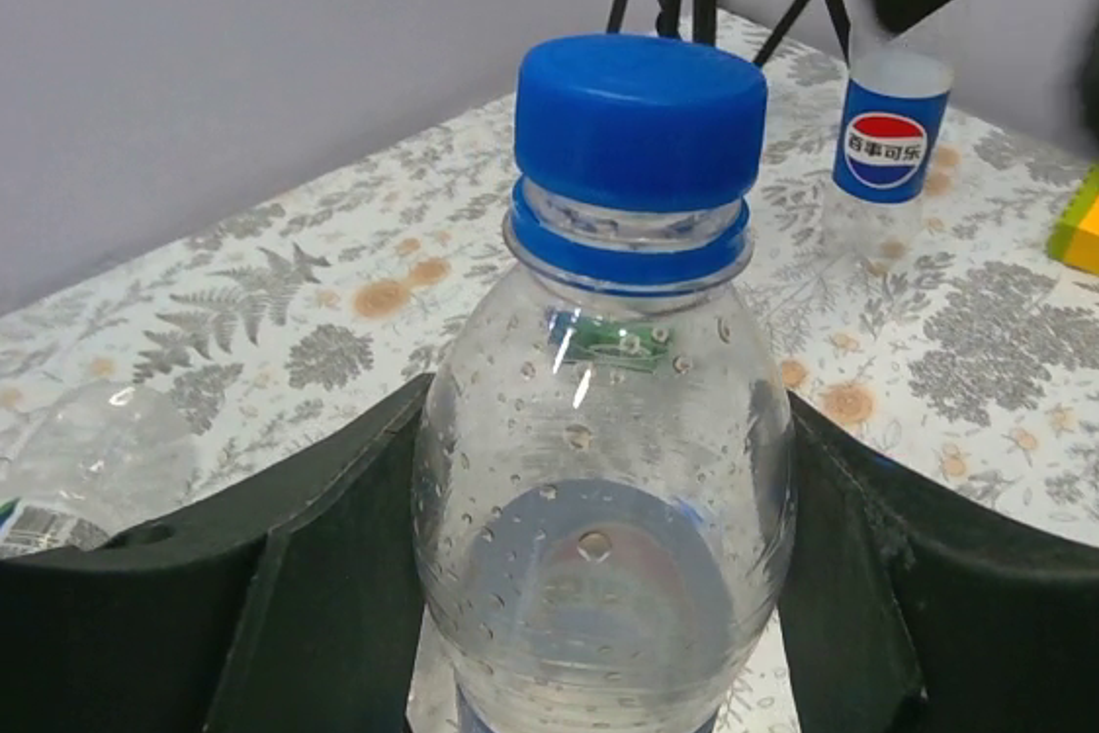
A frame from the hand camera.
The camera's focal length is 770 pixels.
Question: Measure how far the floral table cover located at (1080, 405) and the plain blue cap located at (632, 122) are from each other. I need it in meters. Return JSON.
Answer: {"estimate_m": 0.464}

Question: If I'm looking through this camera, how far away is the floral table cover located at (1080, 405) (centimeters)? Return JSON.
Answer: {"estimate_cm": 44.6}

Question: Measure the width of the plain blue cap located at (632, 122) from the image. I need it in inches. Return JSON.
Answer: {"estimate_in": 1.1}

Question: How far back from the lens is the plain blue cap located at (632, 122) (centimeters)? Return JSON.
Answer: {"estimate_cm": 7.9}

